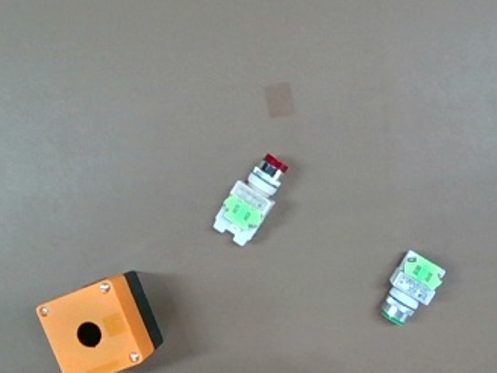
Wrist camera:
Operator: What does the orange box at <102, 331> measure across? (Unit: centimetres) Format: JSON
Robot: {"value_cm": 8.8}
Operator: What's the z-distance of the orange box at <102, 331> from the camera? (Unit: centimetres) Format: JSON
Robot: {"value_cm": 49.5}
